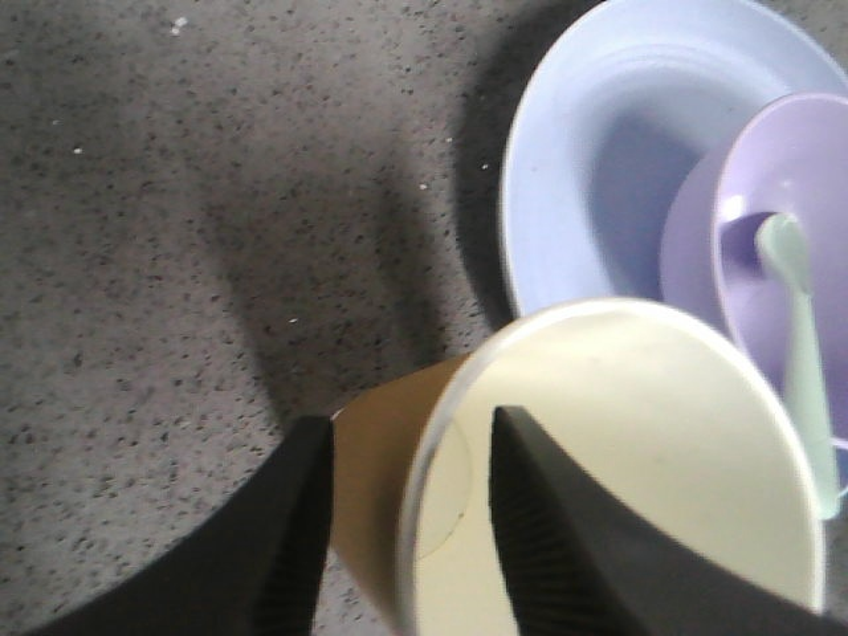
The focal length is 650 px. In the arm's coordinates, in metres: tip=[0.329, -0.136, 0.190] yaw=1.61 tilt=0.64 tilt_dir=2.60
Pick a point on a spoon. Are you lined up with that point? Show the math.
Spoon: pixel (782, 241)
Going straight down, the gripper lands at: (403, 446)
Offset right in the image ≈ 0.213 m
Offset up in the image ≈ 0.074 m
Image right, in the arm's axes = (cos(yaw), sin(yaw)) = (cos(1.61), sin(1.61)) = (-0.039, 0.999)
Image up, in the arm's axes = (-sin(yaw), cos(yaw)) = (-0.999, -0.039)
Move = offset right · image right + offset up · image up = 0.213 · (-0.039, 0.999) + 0.074 · (-0.999, -0.039) = (-0.082, 0.210) m
New position = tip + move = (0.329, -0.136) + (-0.082, 0.210) = (0.247, 0.074) m
Length of the move = √((-0.082)² + 0.210²) = 0.225 m
Lined up (within 0.02 m)? 0.225 ≥ 0.02, so no
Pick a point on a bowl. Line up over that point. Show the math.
Bowl: pixel (785, 164)
Going straight down, the gripper lands at: (403, 446)
Offset right in the image ≈ 0.210 m
Offset up in the image ≈ 0.107 m
Image right, in the arm's axes = (cos(yaw), sin(yaw)) = (cos(1.61), sin(1.61)) = (-0.039, 0.999)
Image up, in the arm's axes = (-sin(yaw), cos(yaw)) = (-0.999, -0.039)
Move = offset right · image right + offset up · image up = 0.210 · (-0.039, 0.999) + 0.107 · (-0.999, -0.039) = (-0.115, 0.206) m
New position = tip + move = (0.329, -0.136) + (-0.115, 0.206) = (0.214, 0.070) m
Length of the move = √((-0.115)² + 0.206²) = 0.236 m
Lined up to begin with (within 0.02 m)? 0.236 ≥ 0.02, so no
